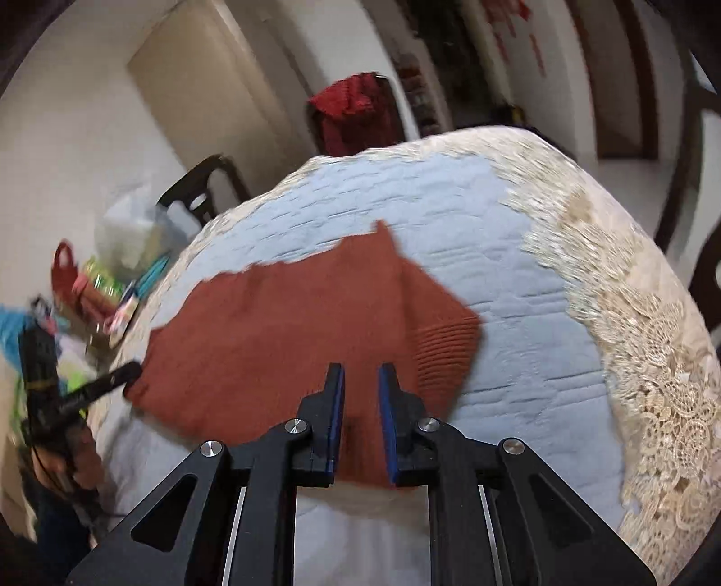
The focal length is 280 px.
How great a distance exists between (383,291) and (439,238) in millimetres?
83

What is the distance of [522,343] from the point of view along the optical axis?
0.141 m

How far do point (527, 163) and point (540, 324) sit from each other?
0.769 ft

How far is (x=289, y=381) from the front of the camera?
174 mm

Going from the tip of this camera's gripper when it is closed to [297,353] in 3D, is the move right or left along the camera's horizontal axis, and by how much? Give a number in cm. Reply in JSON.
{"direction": "left", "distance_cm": 4.3}

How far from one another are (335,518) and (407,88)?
336.5cm

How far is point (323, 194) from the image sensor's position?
419 mm

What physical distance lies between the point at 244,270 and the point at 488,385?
289 mm

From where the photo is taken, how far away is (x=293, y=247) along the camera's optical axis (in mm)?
332

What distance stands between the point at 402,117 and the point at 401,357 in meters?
0.987

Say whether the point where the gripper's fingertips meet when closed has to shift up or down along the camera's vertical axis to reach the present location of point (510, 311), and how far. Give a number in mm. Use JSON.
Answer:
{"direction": "up", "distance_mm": 31}

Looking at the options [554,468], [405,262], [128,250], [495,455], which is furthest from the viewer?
[128,250]

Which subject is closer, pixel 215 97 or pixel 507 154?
pixel 507 154

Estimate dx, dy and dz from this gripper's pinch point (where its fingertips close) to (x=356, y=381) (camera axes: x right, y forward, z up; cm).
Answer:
(-0.2, 2.0, -0.7)

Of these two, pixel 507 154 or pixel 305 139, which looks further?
pixel 305 139

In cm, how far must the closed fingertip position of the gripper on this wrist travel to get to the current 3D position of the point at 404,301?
6.8

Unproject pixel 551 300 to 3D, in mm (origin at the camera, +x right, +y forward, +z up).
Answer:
(125, 149, 1)

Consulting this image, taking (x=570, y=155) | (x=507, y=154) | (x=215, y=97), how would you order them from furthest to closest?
(x=570, y=155) → (x=215, y=97) → (x=507, y=154)

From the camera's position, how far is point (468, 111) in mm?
2777

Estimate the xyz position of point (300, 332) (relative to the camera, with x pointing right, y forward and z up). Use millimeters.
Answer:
(-42, 202, -22)

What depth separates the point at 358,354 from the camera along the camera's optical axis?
160 millimetres

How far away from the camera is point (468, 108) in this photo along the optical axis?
9.099 ft

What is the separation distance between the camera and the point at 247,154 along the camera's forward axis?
1.026m

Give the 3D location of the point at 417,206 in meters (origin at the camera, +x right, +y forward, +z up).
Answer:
(0.065, 0.283, 0.104)

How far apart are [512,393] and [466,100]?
4.058 metres

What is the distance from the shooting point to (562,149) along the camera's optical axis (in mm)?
1610

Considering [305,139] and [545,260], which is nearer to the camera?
[545,260]
